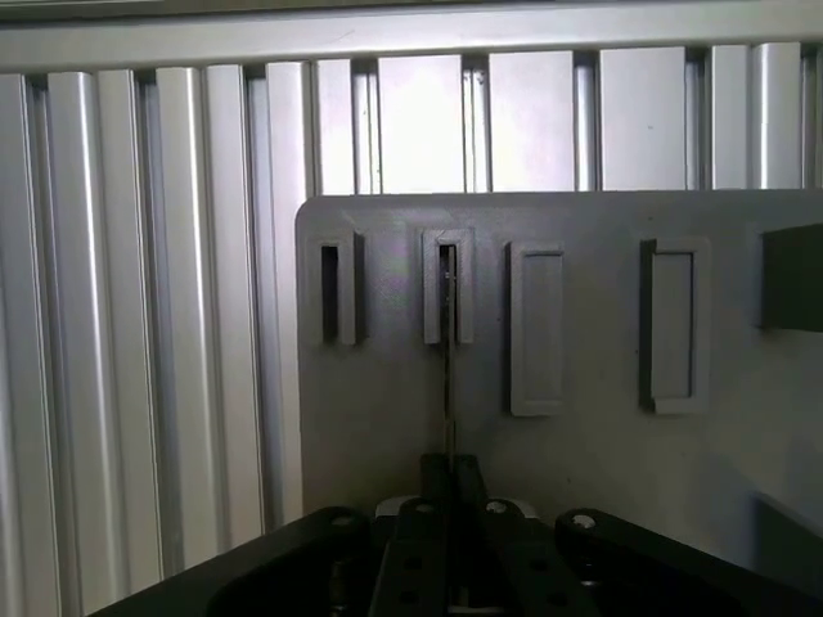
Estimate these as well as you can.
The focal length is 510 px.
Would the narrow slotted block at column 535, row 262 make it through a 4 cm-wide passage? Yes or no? Yes
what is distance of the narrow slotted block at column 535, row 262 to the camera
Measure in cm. 16.7 cm
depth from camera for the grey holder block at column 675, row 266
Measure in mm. 166 mm
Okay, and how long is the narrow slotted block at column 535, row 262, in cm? 5.7 cm
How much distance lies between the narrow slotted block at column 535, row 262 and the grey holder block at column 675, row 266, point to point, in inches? 1.8 in
